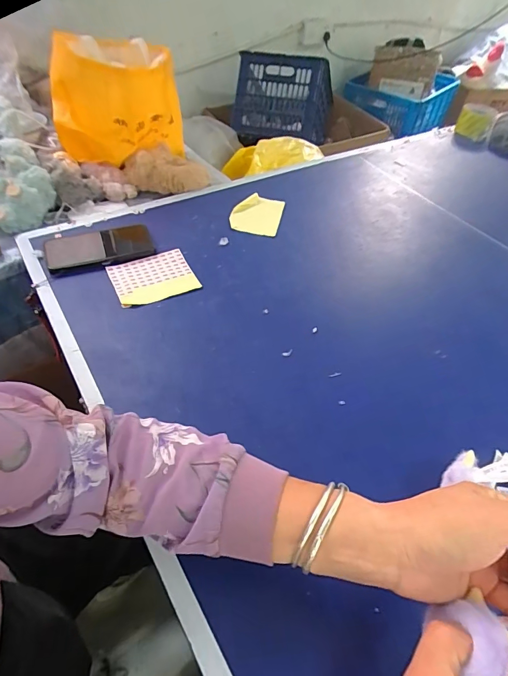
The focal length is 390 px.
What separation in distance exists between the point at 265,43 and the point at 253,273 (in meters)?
1.62

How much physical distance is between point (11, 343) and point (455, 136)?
1.18 meters

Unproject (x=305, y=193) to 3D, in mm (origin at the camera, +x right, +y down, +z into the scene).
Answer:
(105, -293, 785)

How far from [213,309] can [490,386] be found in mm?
391

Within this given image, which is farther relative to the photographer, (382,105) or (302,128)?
(382,105)

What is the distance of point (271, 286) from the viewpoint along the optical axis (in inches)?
23.97

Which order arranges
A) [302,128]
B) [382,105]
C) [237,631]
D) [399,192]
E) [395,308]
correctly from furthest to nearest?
[382,105]
[302,128]
[399,192]
[395,308]
[237,631]

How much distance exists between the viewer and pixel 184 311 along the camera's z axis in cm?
55.4

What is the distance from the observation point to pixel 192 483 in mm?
292

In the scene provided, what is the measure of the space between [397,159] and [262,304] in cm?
60.9

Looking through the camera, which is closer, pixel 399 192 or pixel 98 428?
pixel 98 428

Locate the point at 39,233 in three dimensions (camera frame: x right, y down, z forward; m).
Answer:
(-0.345, -0.168, 0.625)

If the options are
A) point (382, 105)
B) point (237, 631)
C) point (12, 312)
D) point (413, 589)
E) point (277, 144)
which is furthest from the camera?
point (382, 105)

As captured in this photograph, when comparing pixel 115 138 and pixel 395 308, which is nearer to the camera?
pixel 395 308

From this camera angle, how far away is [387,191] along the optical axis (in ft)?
2.74

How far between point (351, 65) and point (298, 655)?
2100 mm

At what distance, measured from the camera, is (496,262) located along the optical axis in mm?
658

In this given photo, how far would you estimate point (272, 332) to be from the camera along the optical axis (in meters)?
0.55

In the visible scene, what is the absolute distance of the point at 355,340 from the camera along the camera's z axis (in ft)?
1.78

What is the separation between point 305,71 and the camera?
52.63 inches

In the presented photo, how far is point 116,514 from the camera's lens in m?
0.29

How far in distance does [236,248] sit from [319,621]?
521mm

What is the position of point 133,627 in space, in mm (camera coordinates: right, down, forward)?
(-232, 559, 748)
